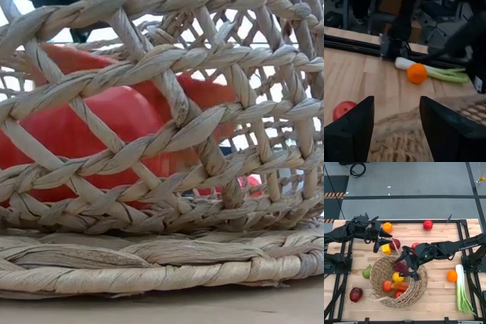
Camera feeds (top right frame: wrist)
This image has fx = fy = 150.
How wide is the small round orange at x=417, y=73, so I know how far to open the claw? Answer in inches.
About 3.0 in.
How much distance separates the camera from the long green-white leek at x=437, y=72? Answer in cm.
Approximately 64.1 cm.
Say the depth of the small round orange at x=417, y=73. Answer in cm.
57.4 cm, roughly.
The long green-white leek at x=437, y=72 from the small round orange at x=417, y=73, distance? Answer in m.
Approximately 0.119 m.
